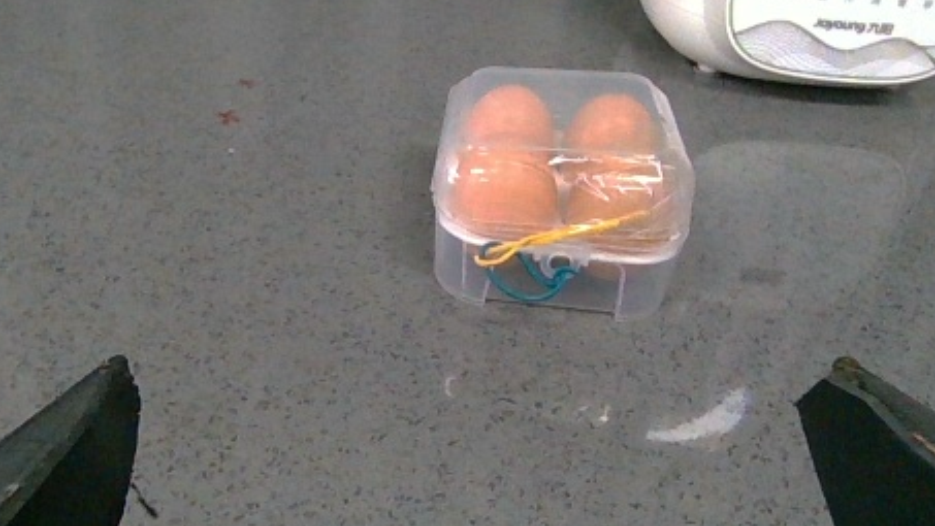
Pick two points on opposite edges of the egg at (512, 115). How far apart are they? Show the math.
Actual size ≈ 3.6 cm
Edge pixels: (467, 115), (550, 115)
Apparent size = 550 − 467 = 83 px
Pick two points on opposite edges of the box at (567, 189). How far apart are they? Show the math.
Actual size ≈ 9.7 cm
Edge pixels: (435, 174), (689, 203)
Apparent size = √((689 − 435)² + (203 − 174)²) = 256 px
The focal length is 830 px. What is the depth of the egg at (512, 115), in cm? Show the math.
Distance from the camera = focal length × actual size ÷ apparent size = 830 × 3.6 ÷ 83 = 36.0 cm
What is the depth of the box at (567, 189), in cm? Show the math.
Distance from the camera = focal length × actual size ÷ apparent size = 830 × 9.7 ÷ 256 = 31.4 cm
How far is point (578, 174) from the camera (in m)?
0.31
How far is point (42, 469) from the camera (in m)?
0.08
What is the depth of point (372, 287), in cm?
33.9
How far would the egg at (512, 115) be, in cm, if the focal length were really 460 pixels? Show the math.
Distance from the camera = focal length × actual size ÷ apparent size = 460 × 3.6 ÷ 83 = 20.0 cm
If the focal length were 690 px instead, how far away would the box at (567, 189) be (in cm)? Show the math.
Distance from the camera = focal length × actual size ÷ apparent size = 690 × 9.7 ÷ 256 = 26.1 cm
